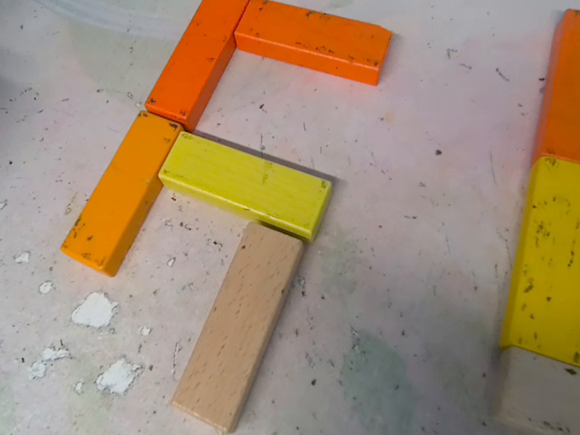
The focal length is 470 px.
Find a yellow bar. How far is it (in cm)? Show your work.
Position in the image: (546, 323)
Endpoints: (541, 354), (574, 163)
Size in pixels = √((574 - 541)² + (354 - 163)²) = 194 px
Actual size ≈ 8.9 cm
Depth = focal length × actual size / size in pixels = 470 × 8.9 / 194 = 21.6 cm
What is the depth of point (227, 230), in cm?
25.7
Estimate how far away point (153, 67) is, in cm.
30.5
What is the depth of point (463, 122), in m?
0.260
